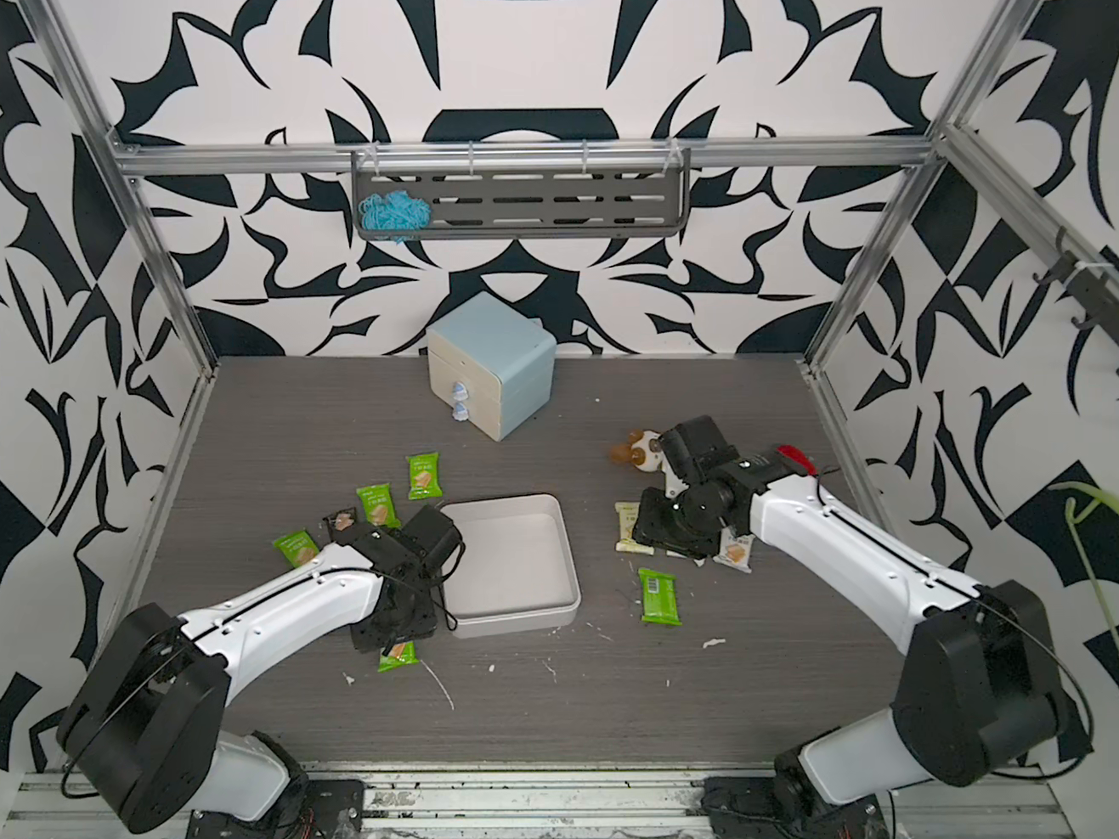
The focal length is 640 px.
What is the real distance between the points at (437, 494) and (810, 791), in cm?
61.1
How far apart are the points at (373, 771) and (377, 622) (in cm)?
22.2
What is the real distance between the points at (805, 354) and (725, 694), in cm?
71.9
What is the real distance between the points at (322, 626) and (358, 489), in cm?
48.4
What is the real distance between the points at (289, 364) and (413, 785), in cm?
79.6
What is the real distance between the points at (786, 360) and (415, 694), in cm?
91.7
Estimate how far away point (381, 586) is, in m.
0.595
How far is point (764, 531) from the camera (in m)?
0.599
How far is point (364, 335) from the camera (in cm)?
122.4
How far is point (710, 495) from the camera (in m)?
0.637
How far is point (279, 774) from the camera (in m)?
0.633
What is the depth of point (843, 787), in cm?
61.3
